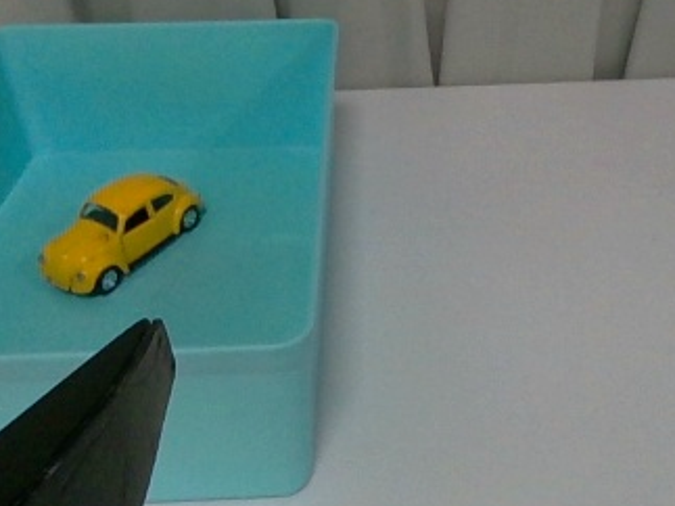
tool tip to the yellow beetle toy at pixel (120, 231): 39.5cm
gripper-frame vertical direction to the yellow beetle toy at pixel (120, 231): down
